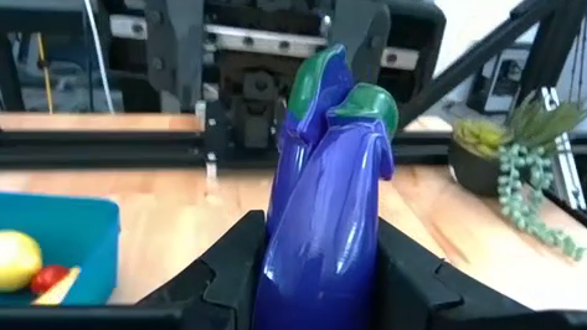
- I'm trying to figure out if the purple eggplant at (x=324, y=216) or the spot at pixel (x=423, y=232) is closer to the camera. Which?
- Pretty sure it's the purple eggplant at (x=324, y=216).
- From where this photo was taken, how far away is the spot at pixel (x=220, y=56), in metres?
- 0.234 metres, roughly.
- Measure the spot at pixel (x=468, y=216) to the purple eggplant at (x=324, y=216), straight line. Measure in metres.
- Roughly 0.416 metres.
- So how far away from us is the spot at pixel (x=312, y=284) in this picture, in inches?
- 2.8 inches from the camera.
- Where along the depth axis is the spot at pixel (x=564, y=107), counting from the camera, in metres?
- 0.450 metres.
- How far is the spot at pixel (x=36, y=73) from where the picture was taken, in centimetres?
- Approximately 214.6 centimetres.
